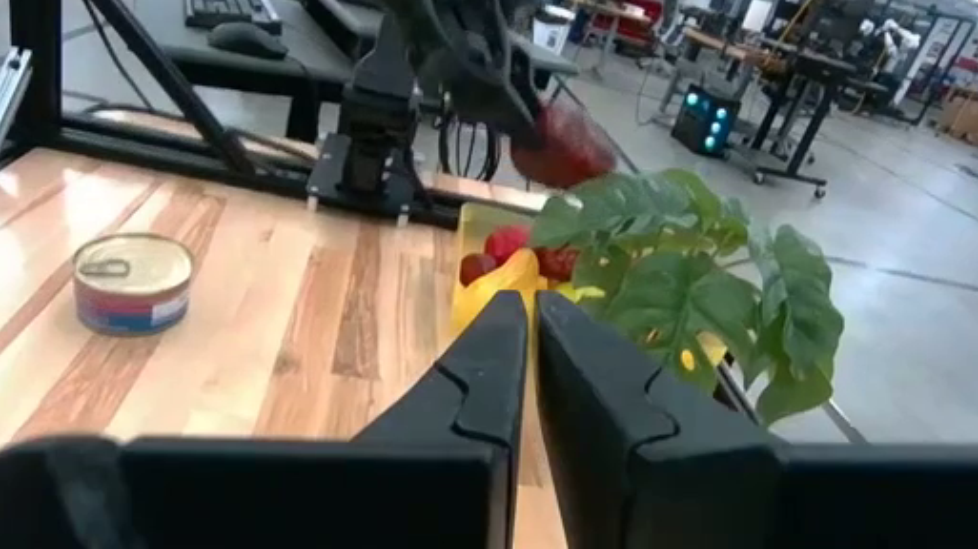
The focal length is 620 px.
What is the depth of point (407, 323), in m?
0.57
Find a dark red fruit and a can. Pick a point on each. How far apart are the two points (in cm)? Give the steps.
Dark red fruit: at (572, 159), depth ≈ 50.2 cm
Can: at (132, 265), depth ≈ 47.8 cm
Difference across the image ≈ 35.5 cm
Depth difference = 50.2 - 47.8 = 2.4 cm
Total distance = √(difference across the image² + depth difference²) = √(35.5² + 2.4²) = 35.6 cm
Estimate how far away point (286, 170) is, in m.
0.75
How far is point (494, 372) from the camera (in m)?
0.07
